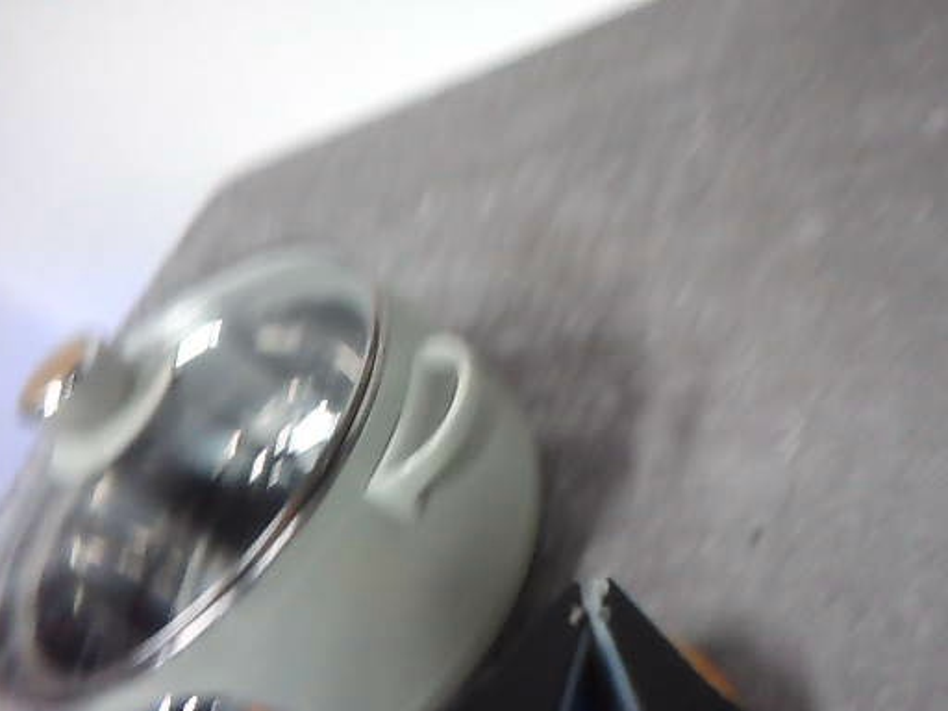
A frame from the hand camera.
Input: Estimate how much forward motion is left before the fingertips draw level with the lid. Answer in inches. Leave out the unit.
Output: 11.0
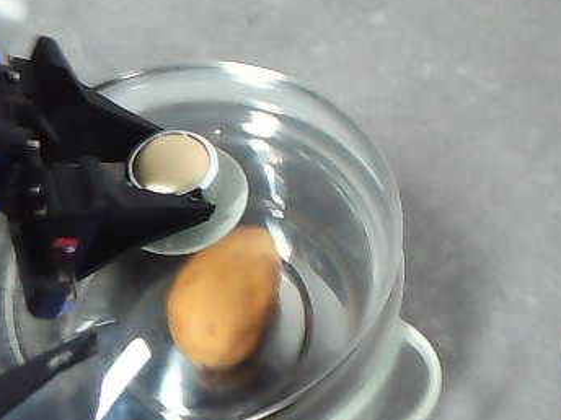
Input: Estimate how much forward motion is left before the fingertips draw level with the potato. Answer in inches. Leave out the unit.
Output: 10.9
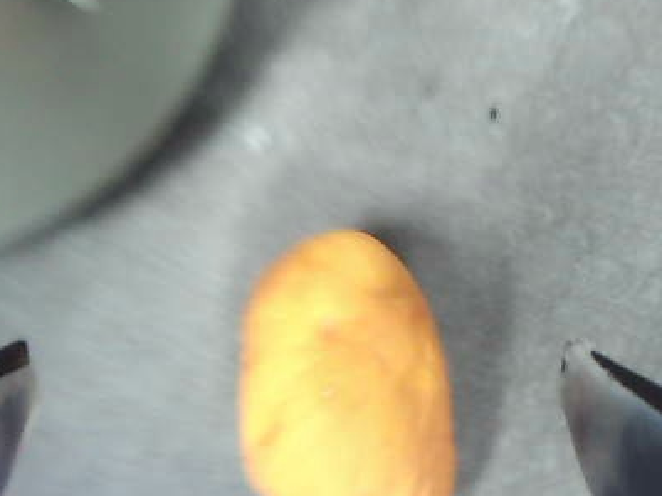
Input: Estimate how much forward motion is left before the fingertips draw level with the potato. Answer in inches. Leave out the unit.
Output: 2.2
